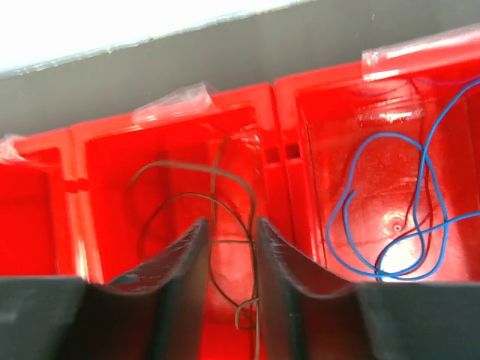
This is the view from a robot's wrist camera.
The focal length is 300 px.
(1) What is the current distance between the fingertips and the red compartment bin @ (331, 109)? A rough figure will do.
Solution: about 3 in
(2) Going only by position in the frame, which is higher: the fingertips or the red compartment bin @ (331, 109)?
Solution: the red compartment bin @ (331, 109)
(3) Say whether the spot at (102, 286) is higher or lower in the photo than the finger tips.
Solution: lower
